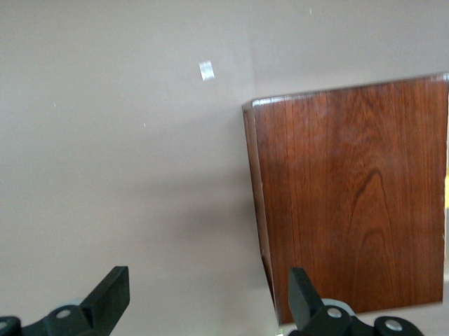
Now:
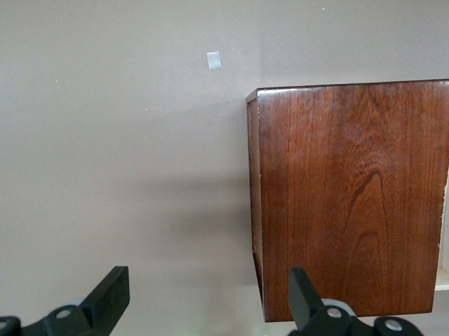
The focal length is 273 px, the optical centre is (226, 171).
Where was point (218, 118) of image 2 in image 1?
[216, 127]
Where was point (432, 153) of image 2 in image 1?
[429, 148]
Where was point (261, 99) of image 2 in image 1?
[256, 110]
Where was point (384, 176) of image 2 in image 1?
[383, 175]
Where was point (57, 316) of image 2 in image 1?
on the gripper
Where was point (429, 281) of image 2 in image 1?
[436, 272]
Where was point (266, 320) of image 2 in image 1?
[279, 322]
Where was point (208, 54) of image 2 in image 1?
[200, 66]
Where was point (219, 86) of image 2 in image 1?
[215, 96]
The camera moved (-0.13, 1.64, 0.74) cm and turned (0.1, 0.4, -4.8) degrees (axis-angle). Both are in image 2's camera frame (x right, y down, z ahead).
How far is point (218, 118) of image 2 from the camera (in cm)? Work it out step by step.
Same point in image 1: (216, 127)
Lens distortion: small
With the camera's turn undone = (216, 127) rotated by (-0.1, -0.4, 4.8) degrees = (218, 127)
Shift in y = 127 − 118 = 9 px, too small to triangulate
Depth by eye ≈ 55.3 cm
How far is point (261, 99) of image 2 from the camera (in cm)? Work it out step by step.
Same point in image 1: (256, 110)
Lens distortion: small
With the camera's turn undone = (256, 110) rotated by (-0.1, -0.4, 4.8) degrees = (259, 113)
Shift in y = 113 − 99 = 14 px
Pixels from centre = 113 − 171 = -58 px
Depth = (focal length × move down − pixels from centre × move ahead) ÷ shift = (273 × 1.64 − (-58) × 0.74) ÷ 14 = (447.72 − (-42.92)) ÷ 14 = 490.64 ÷ 14 = 35.0 cm
